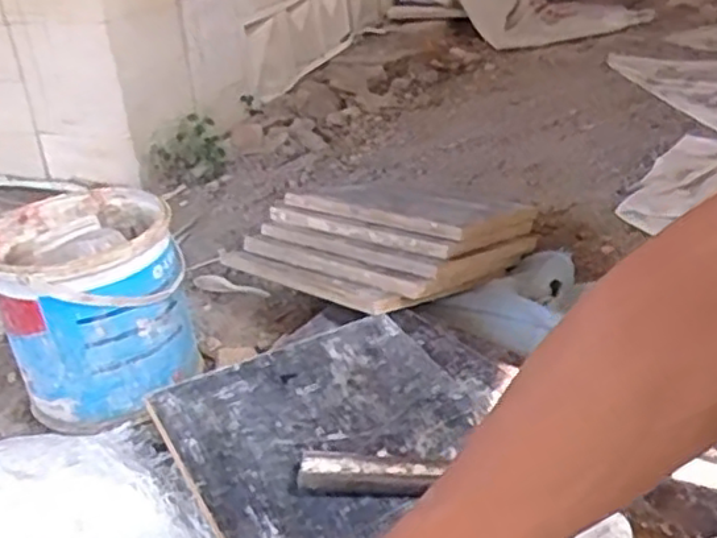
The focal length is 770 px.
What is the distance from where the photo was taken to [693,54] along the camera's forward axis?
1.805m

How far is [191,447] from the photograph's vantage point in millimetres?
623

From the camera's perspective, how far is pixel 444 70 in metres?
1.826

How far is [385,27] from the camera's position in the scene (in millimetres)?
2087

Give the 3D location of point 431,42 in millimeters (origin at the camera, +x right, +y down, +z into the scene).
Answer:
(186, -573, 1940)

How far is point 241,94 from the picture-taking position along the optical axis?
4.995ft

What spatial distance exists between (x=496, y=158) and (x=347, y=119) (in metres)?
0.338

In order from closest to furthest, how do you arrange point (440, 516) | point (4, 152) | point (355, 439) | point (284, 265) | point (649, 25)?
1. point (440, 516)
2. point (355, 439)
3. point (284, 265)
4. point (4, 152)
5. point (649, 25)

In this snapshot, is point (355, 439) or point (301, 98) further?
point (301, 98)

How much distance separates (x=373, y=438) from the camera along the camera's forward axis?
25.16 inches

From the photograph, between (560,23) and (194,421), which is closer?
(194,421)

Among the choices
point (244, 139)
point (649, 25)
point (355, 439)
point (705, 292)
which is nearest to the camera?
point (705, 292)

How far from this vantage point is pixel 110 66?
115.4 centimetres

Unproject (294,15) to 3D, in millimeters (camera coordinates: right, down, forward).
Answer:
(-144, -573, 1744)

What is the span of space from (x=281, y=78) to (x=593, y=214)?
84.6 centimetres

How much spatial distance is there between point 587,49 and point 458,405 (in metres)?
1.434

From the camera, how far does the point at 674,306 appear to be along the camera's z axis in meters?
0.303

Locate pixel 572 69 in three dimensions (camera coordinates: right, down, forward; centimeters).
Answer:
(49.5, -46.2, 175.4)

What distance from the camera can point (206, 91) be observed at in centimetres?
141.1

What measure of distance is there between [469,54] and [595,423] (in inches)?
67.25

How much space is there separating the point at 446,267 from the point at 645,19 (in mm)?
1581

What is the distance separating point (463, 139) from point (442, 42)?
641 millimetres

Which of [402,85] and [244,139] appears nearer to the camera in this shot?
[244,139]
